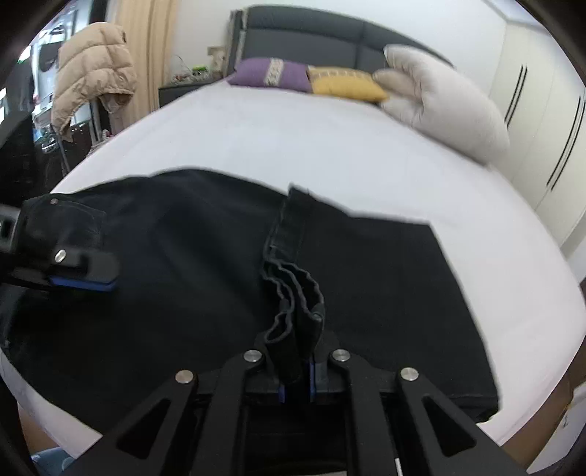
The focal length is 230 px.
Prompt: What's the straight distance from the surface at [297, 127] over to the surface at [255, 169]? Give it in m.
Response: 0.238 m

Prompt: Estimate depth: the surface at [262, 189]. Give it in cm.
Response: 26.0 cm

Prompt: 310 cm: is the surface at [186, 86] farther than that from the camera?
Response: no

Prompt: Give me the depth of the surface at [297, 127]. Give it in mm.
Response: 470 mm

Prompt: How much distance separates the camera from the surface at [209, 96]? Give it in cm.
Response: 62.4 cm

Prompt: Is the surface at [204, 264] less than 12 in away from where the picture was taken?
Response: yes

